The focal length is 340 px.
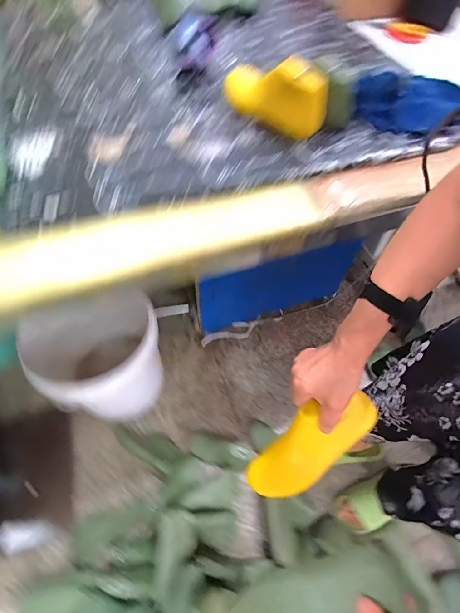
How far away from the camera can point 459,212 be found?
1.051 ft

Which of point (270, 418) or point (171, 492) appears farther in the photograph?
point (270, 418)

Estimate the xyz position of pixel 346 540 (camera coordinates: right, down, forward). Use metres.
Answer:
(0.311, 0.624, 0.908)

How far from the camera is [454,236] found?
329 millimetres

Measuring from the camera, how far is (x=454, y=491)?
53.0 centimetres

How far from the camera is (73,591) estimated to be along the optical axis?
796 millimetres

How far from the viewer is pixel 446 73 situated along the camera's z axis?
1.107m

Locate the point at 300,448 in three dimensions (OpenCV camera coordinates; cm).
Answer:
(9.5, 19.4, 46.3)

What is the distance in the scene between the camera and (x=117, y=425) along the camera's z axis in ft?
3.262

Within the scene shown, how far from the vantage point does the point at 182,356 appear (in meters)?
1.147

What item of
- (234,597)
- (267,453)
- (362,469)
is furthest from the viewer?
(362,469)

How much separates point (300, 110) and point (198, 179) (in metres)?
0.212

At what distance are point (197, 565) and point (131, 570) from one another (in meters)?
0.155

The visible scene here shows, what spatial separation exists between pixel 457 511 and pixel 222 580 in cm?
56.2

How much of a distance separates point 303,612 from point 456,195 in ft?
1.495

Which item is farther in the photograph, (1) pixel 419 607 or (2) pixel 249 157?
(1) pixel 419 607

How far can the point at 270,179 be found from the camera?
20.81 inches

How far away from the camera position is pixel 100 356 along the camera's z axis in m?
1.075

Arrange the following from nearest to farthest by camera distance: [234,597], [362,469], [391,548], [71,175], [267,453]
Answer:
[267,453] < [71,175] < [234,597] < [391,548] < [362,469]

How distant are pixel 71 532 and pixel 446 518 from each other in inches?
35.51

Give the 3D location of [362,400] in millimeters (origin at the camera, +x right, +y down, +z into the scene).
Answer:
(181, 129, 463)

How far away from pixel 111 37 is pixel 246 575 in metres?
1.253

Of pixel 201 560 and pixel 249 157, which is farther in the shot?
pixel 201 560
